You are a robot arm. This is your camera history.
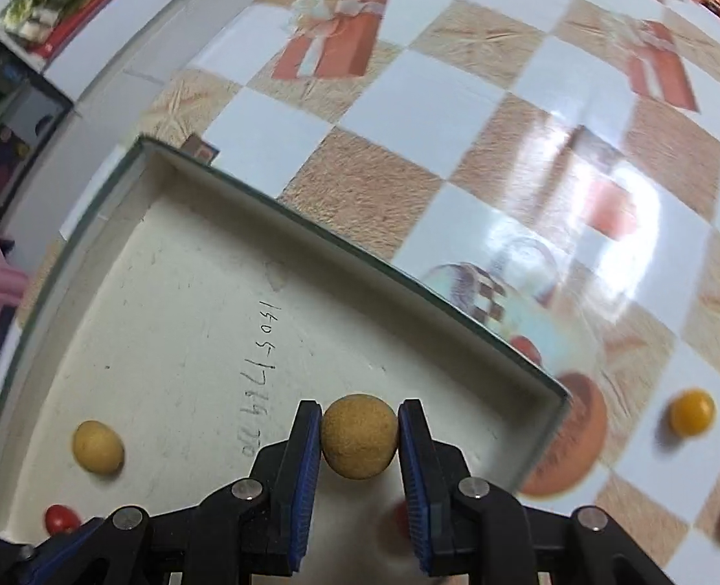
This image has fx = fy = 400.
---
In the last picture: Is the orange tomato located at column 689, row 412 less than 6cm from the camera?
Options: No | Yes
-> No
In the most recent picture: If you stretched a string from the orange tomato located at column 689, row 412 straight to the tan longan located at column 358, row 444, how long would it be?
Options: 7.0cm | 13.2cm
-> 13.2cm
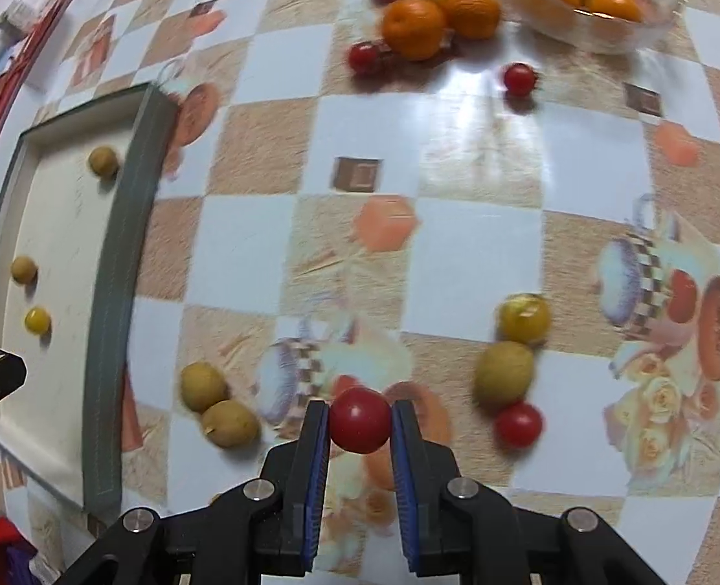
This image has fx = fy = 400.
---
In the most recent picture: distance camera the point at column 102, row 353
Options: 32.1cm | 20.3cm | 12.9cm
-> 20.3cm
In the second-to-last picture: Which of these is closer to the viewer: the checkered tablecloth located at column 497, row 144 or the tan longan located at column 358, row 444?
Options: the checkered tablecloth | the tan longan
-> the tan longan
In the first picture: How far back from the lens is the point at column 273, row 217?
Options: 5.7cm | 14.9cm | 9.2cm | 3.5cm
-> 14.9cm
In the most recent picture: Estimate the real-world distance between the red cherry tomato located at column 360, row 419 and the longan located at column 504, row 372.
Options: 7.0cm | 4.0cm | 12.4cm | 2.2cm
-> 7.0cm
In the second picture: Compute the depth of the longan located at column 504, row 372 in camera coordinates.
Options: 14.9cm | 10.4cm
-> 14.9cm
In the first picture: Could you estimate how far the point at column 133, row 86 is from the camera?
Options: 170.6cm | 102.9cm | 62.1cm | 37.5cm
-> 102.9cm
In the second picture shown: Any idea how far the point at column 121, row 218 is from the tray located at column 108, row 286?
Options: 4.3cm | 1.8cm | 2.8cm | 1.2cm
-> 4.3cm
